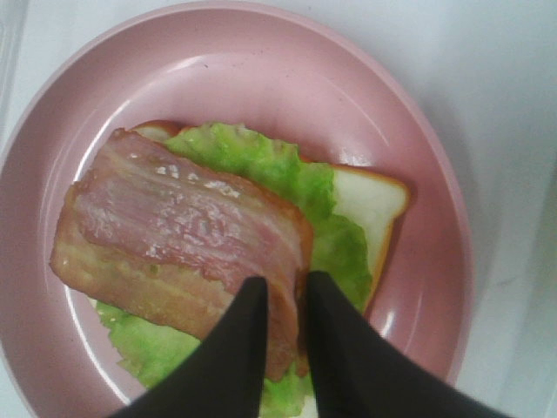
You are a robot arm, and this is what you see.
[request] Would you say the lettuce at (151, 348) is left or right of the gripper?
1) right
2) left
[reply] 2)
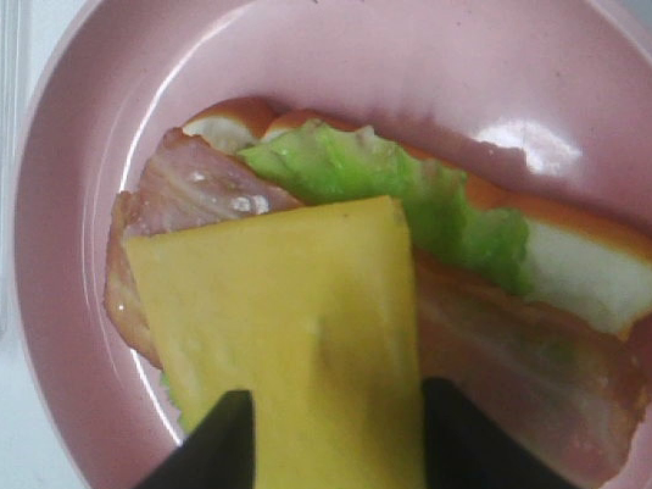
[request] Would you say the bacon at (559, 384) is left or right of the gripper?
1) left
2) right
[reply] 2)
